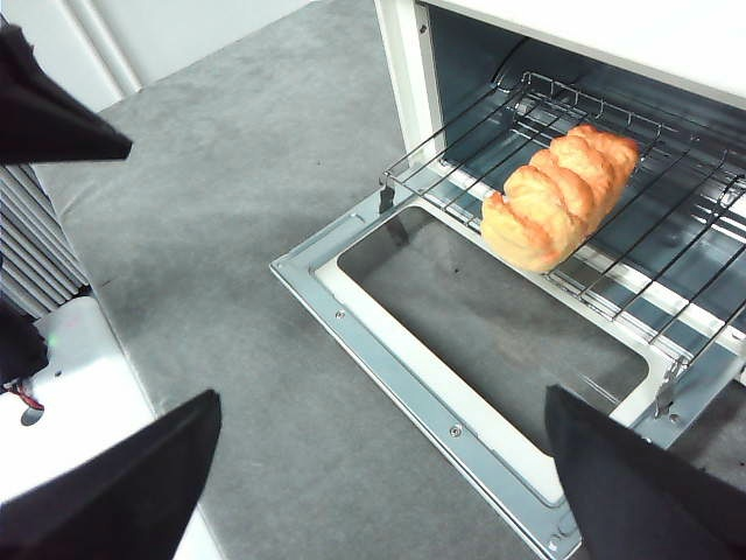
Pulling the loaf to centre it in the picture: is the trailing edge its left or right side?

right

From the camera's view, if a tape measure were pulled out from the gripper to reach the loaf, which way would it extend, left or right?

right

